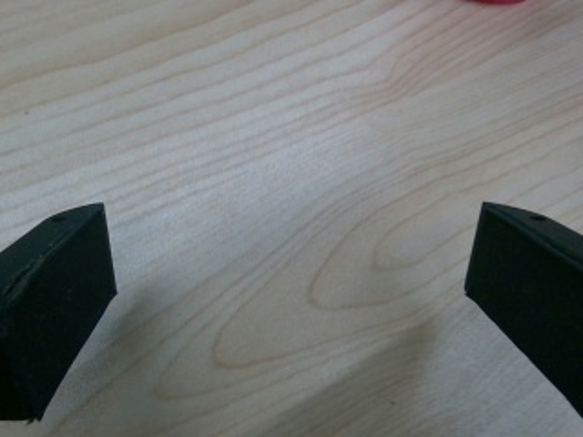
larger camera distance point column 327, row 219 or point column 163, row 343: Point column 327, row 219
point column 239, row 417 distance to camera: 9.4cm
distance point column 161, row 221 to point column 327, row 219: 4.9cm
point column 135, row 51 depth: 14.0cm
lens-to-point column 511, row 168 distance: 13.6cm
